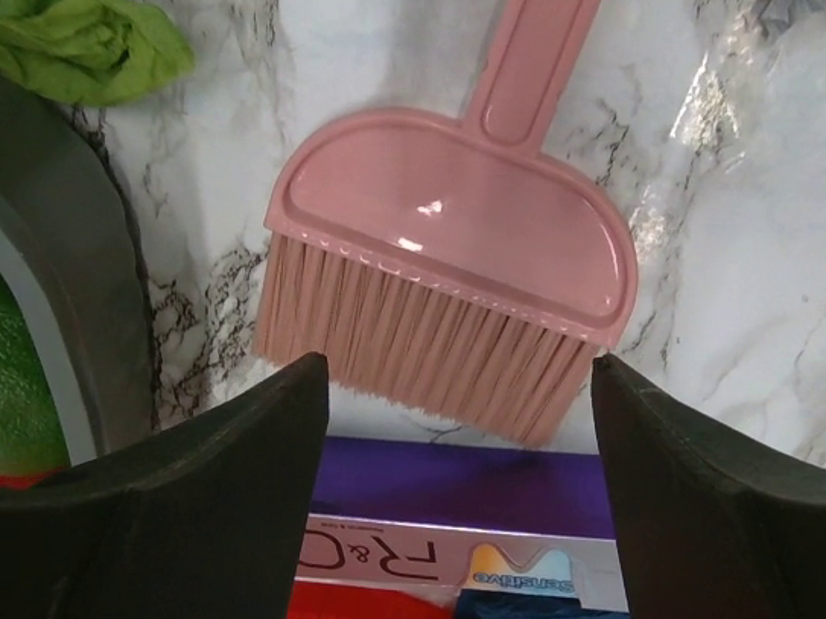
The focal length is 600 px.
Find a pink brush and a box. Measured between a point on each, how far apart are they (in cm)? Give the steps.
Pink brush: at (457, 269), depth ≈ 20.0 cm
Box: at (432, 520), depth ≈ 21.6 cm
Gap across the image ≈ 9.1 cm
Depth gap = 21.6 - 20.0 = 1.6 cm
Straight-line distance = √(gap across the image² + depth gap²) = √(9.1² + 1.6²) = 9.2 cm
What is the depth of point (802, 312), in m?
0.20
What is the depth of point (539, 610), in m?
0.28
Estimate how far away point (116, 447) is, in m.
0.19
